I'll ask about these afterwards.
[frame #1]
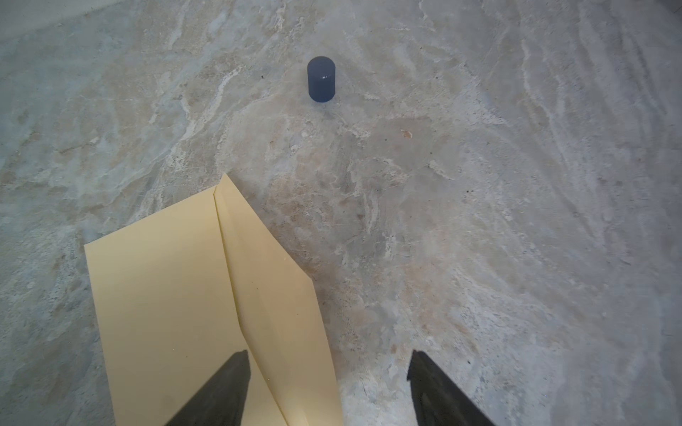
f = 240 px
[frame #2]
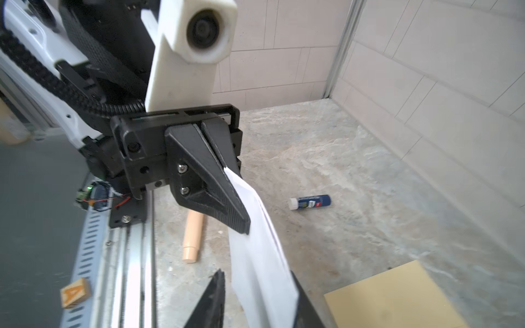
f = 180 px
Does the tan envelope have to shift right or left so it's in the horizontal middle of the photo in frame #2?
Left.
